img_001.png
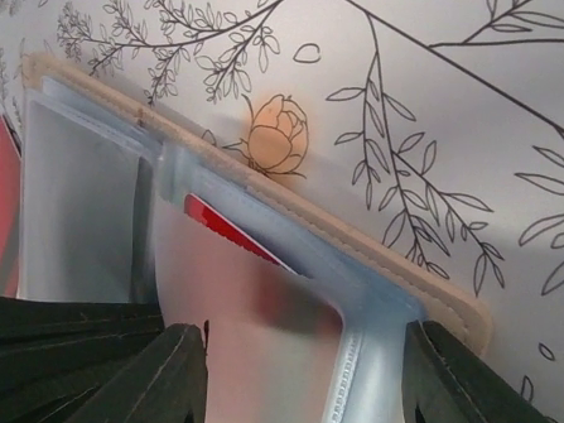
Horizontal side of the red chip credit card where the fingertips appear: right
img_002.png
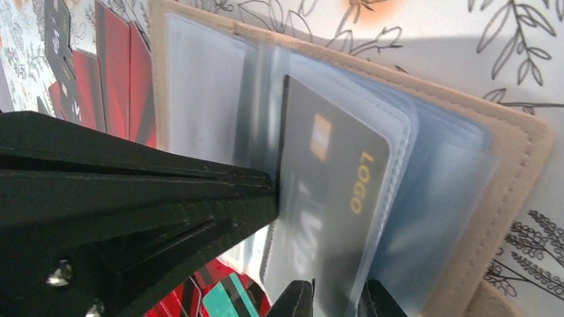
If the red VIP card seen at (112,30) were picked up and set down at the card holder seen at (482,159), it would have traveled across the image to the right.
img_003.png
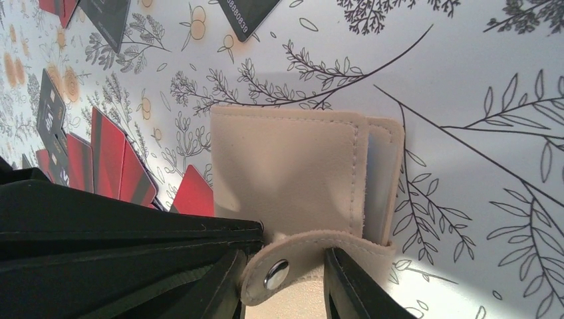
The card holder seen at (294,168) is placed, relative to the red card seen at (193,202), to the right in this shot.
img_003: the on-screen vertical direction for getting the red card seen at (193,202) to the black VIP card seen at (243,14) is up
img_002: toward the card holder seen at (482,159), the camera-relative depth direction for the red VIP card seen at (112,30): closer
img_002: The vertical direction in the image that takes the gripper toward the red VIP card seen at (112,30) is up.
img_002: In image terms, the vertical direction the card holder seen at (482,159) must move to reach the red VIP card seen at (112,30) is up.
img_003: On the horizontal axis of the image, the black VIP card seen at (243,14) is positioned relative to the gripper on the left.
